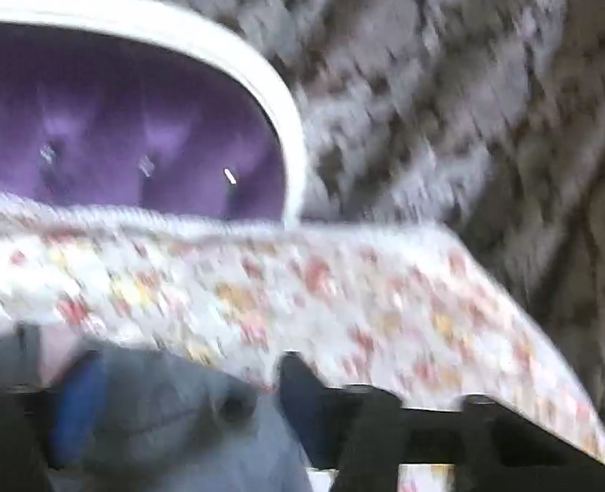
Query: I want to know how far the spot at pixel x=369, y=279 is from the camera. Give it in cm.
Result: 56.2 centimeters.
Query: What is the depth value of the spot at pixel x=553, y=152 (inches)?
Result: 26.7 inches.
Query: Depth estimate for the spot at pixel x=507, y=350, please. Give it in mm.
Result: 560 millimeters.
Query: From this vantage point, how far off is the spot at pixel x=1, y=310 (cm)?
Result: 29.0 centimeters.
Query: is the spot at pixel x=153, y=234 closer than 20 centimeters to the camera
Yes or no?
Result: No.
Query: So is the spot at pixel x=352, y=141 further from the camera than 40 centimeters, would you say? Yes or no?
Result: Yes.
